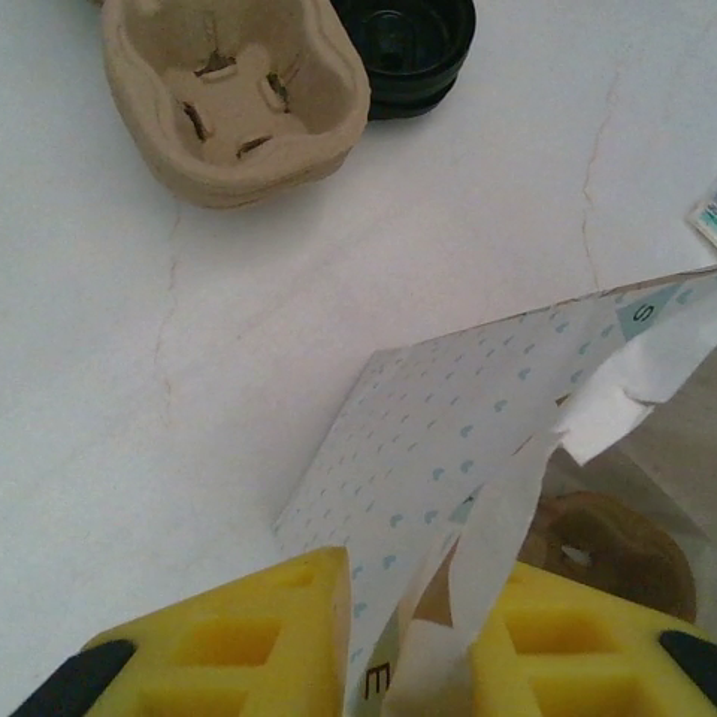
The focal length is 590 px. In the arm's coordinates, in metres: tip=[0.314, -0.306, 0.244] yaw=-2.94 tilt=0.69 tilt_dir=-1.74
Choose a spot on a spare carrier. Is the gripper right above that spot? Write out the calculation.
Spare carrier: at (236, 90)
Where the gripper would land: (274, 503)
Error right in the picture ~ -0.027 m
Error up in the picture ~ 0.207 m
Picture right, in the arm's axes = (cos(yaw), sin(yaw)) = (cos(-2.94), sin(-2.94)) = (-0.980, -0.200)
Picture up, in the arm's axes = (-sin(yaw), cos(yaw)) = (0.200, -0.980)
Move = error right * picture right + error up * picture up = -0.027 * (-0.980, -0.200) + 0.207 * (0.200, -0.980) = (0.068, -0.197) m
Goal = tip + move = (0.314, -0.306) + (0.068, -0.197) = (0.382, -0.503) m
Length of the move = sqrt(0.068**2 + (-0.197)**2) = 0.208 m
Lined up (within 0.02 m)? 0.208 >= 0.02, so no
